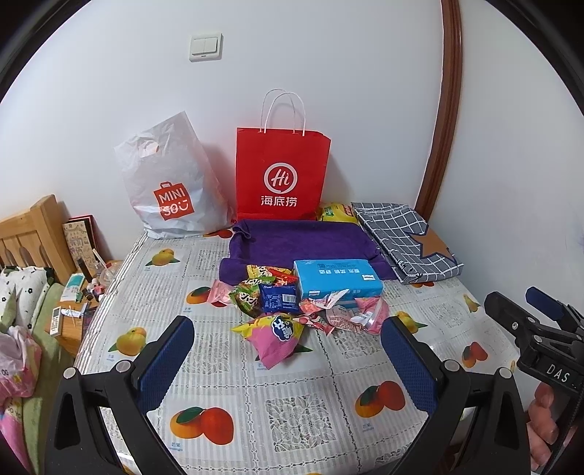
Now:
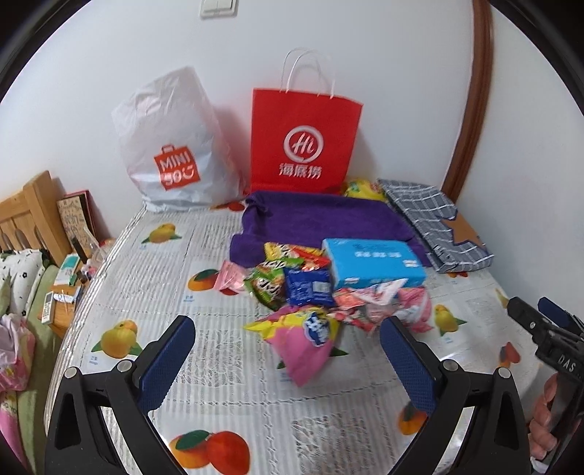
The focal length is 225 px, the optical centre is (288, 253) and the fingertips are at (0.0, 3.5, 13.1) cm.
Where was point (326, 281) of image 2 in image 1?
[293, 294]
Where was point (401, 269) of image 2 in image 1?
[360, 282]
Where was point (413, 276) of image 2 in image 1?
[370, 288]
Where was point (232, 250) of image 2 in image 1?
[221, 271]
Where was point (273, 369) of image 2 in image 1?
[252, 361]
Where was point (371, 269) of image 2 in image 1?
[332, 283]
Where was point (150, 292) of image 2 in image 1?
[156, 305]
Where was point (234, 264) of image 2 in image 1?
[223, 283]
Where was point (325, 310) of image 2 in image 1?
[291, 315]
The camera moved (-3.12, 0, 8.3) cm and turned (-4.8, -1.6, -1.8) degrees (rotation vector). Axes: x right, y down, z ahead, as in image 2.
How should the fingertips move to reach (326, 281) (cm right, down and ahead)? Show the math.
In image 1: (293, 294)
Lens distortion: small
With the camera's turn undone = (293, 294) rotated by (4.8, 1.6, 1.8) degrees = (298, 275)
Parallax in x = 298 - 326 = -28 px
Pixels from centre = 298 - 288 = 10 px
Depth = (focal length * move right - pixels from centre * move ahead) / parallax = (225 * (-3.12) - 10 * 8.3) / (-28) = (-702 - 83) / (-28) = -785 / (-28) = 28.0 cm
Right of the camera = (x - centre x) * depth / focal length = (326 - 288) * 28.0 / 225 = 4.7 cm
Down from the camera = (y - centre y) * depth / focal length = (281 - 253) * 28.0 / 225 = 3.5 cm
From the fingertips = (right, down, depth) - fingertips = (4.7, 3.5, 28.0) - (0.0, 3.5, 13.1) = (4.7, 0.0, 14.9) cm
Would closing now pinch that exact spot? no
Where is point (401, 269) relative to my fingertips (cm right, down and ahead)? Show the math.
In image 1: (360, 282)
Lens distortion: too large to triangulate
Depth by eye: about 30.0 cm
Right of the camera: about 16.7 cm
Down from the camera: about 2.3 cm
From the fingertips = (right, down, depth) - fingertips = (16.7, 2.3, 30.0) - (0.0, 3.5, 13.1) = (16.7, -1.2, 16.9) cm
Would closing now pinch that exact spot? no
